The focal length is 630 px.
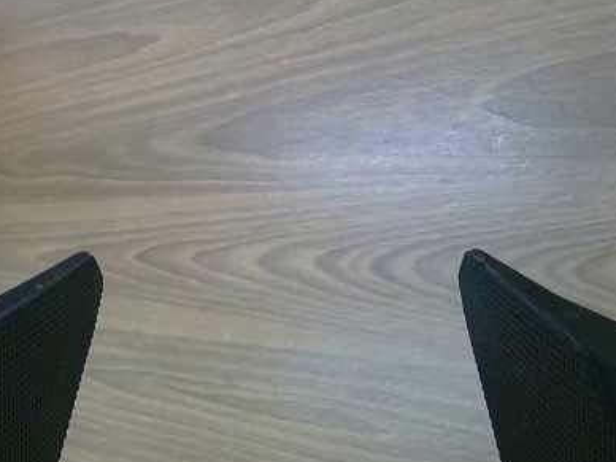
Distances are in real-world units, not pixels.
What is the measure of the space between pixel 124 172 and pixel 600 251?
26.7 centimetres

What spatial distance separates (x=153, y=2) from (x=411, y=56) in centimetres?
17.4

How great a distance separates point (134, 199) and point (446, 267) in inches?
7.75

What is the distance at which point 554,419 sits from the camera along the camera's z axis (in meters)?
0.10

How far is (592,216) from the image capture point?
237mm

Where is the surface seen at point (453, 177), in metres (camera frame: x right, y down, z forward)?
(0.062, -0.023, 0.266)

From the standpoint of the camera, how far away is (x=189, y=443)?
352 millimetres

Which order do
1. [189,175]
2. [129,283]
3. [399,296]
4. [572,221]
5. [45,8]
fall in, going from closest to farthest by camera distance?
[572,221] → [399,296] → [189,175] → [129,283] → [45,8]

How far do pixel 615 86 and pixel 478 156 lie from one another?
5.8 centimetres

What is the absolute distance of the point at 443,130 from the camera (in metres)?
0.27

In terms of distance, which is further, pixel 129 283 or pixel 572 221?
pixel 129 283

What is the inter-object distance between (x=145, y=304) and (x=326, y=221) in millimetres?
134

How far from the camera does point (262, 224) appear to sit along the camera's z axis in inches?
12.64

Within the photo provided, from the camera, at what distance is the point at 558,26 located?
24.0 centimetres

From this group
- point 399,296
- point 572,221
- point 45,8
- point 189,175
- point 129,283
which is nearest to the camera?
point 572,221

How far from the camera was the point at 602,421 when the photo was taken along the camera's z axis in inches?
3.21

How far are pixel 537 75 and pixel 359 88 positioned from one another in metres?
0.08

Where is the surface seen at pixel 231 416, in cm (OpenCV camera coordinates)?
(-4.1, 9.8, 33.6)

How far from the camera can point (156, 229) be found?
363 millimetres

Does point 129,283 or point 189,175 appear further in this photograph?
point 129,283

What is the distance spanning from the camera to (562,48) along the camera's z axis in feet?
0.79

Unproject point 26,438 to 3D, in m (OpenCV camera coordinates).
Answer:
(-0.050, 0.037, 0.113)
